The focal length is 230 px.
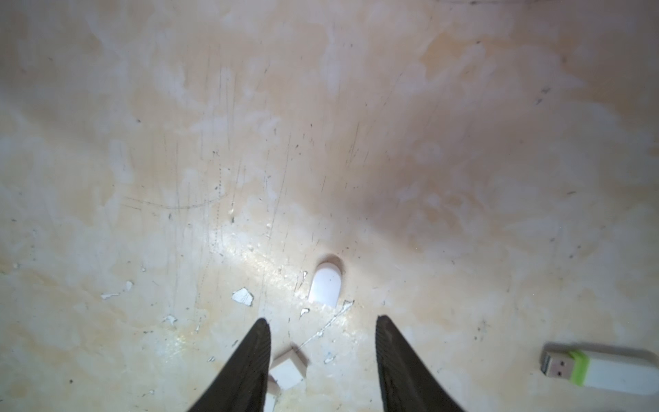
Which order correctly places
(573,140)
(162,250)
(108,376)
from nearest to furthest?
(573,140), (162,250), (108,376)

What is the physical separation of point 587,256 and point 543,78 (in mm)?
87

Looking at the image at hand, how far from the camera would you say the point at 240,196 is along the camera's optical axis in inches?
5.31

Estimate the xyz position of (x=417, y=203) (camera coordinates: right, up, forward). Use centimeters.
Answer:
(5.1, -0.2, 12.4)

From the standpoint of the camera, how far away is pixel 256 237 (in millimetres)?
138

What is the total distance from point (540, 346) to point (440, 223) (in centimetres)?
8.8

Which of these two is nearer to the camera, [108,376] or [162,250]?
[162,250]

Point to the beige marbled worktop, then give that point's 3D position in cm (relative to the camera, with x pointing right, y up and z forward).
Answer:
(463, 143), at (7.1, 2.6, 11.6)

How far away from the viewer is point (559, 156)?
11.2 centimetres

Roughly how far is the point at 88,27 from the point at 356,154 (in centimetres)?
16.3

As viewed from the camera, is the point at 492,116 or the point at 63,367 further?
the point at 63,367

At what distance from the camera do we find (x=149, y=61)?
12.8 cm

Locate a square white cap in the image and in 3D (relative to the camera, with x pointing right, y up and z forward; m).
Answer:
(286, 371), at (-0.022, -0.100, 0.144)

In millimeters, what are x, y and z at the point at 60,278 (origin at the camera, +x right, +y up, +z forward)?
(-183, -52, 161)

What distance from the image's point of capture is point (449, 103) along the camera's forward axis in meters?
0.114

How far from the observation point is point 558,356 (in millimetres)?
126

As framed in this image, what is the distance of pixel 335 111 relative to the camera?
12.1cm

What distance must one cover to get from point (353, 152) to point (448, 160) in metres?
0.048

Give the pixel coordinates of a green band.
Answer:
(580, 368)

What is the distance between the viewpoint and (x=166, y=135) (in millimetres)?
134

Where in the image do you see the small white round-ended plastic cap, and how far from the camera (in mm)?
[326,284], 133 mm
